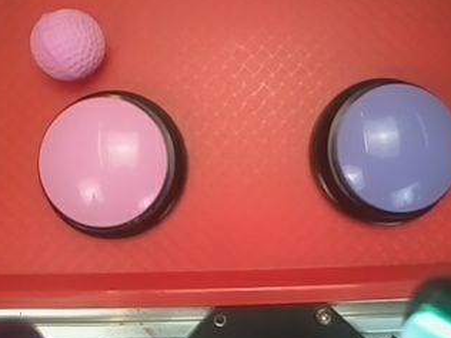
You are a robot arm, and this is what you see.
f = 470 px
- Does the width of the ball fall short of 2 cm?
- No
- Along the camera's axes, how far is it from the ball located at 67,44 to the pink button located at 102,163 in each of left/right, up/down and forward/back?
- 2.1 cm to the right, then 6.6 cm down, then 0.6 cm back
